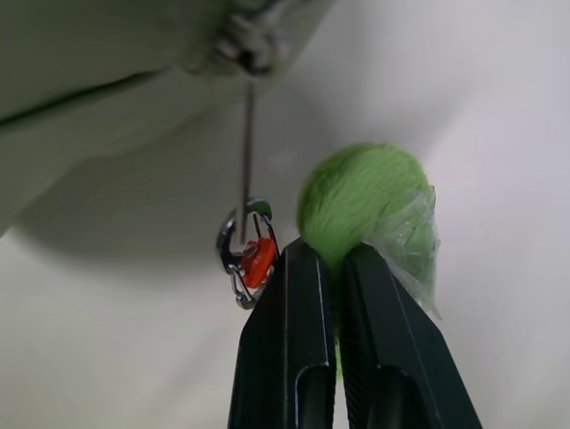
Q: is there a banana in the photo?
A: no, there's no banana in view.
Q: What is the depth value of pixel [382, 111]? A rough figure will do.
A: 0.16 meters
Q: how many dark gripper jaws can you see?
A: two jaws
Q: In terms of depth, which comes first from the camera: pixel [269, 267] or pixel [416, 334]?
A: Pixel [416, 334]
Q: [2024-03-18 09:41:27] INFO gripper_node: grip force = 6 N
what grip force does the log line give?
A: the log gives a grip force of 6 N.
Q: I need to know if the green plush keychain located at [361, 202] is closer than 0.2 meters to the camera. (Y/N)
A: Y
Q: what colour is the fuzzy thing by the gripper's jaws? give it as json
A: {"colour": "green"}
